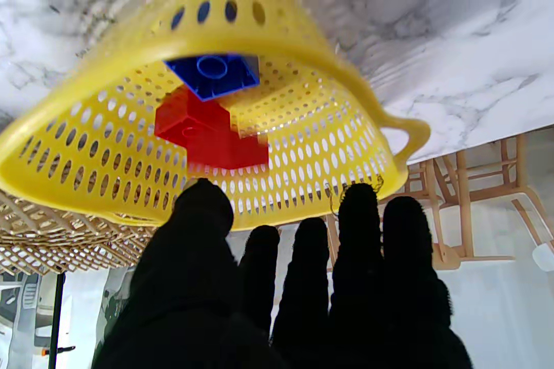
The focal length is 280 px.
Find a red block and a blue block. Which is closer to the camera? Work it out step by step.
Red block: pixel (191, 119), depth ~ 15.7 cm
Blue block: pixel (216, 75), depth ~ 12.9 cm
Depths: 12.9 < 15.7
Answer: blue block
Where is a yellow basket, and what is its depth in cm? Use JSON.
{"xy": [79, 159], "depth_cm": 14.8}
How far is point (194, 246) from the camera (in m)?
0.069
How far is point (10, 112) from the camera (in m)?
0.174
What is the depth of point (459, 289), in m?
0.539
